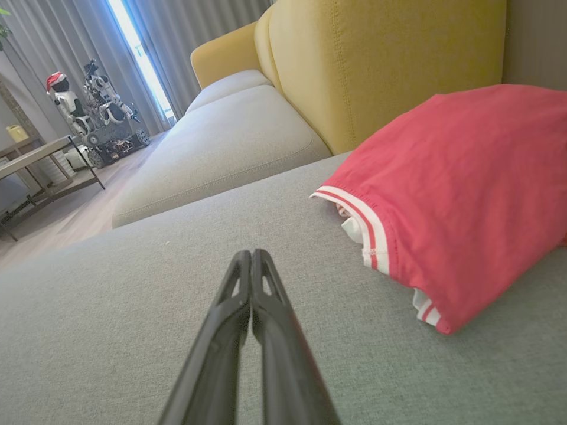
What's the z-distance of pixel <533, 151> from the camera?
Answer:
Approximately 0.208m.
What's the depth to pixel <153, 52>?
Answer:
Approximately 3.283m.
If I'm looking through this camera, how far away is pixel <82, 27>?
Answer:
Approximately 3.008m.
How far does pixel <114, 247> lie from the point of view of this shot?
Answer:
Approximately 0.403m.
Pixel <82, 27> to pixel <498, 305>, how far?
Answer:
Approximately 4.194m.
